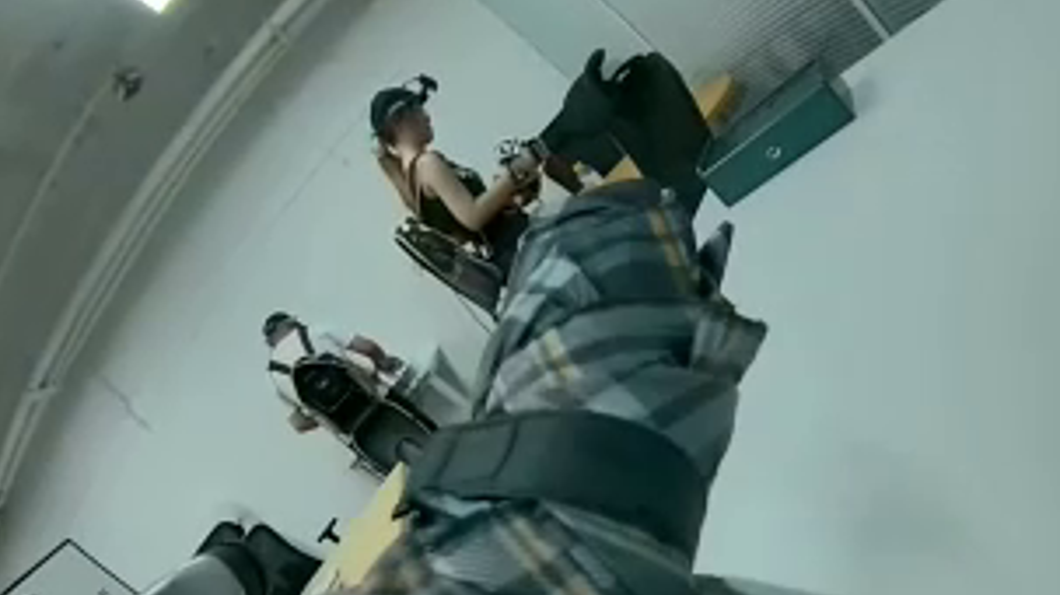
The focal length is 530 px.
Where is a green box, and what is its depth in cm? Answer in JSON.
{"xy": [771, 134], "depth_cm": 70.5}
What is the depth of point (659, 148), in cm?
122.7
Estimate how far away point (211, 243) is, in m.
2.895
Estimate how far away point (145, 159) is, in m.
2.862
